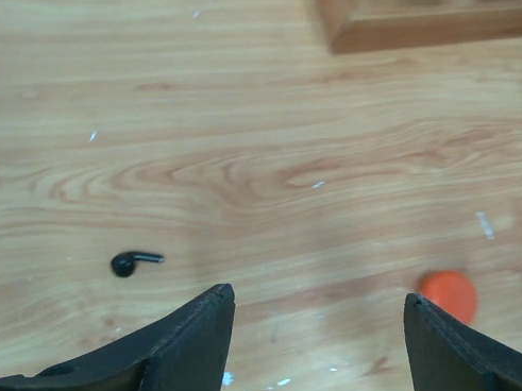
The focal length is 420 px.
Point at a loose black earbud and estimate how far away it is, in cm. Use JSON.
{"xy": [127, 264], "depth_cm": 27.2}
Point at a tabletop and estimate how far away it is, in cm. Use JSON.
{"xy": [290, 128], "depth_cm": 33.0}
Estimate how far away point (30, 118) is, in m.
0.277
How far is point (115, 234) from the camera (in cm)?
28.2
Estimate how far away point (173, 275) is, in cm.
28.9
